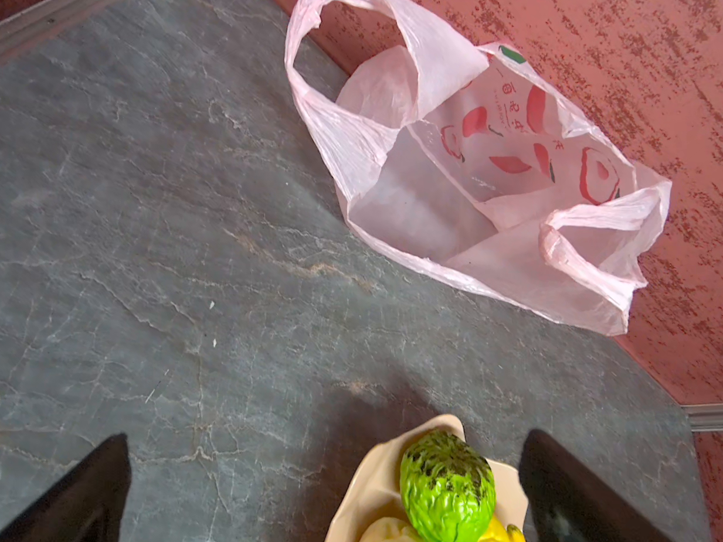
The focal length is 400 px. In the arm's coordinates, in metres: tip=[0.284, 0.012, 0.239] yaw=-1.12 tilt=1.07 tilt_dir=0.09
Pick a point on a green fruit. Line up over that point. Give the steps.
Green fruit: at (445, 472)
Spot straight below the gripper: (137, 460)
Offset right in the picture ≈ 0.197 m
Offset up in the picture ≈ -0.009 m
Picture right, in the arm's axes = (cos(yaw), sin(yaw)) = (cos(-1.12), sin(-1.12)) = (0.436, -0.900)
Picture up, in the arm's axes = (-sin(yaw), cos(yaw)) = (0.900, 0.436)
Move = offset right * picture right + offset up * picture up = 0.197 * (0.436, -0.900) + (-0.009) * (0.900, 0.436) = (0.078, -0.181) m
Target = tip + move = (0.284, 0.012) + (0.078, -0.181) = (0.362, -0.169) m
Distance to move = sqrt(0.078^2 + (-0.181)^2) = 0.197 m
Lined up before moving (within 0.02 m)? 0.197 >= 0.02, so no
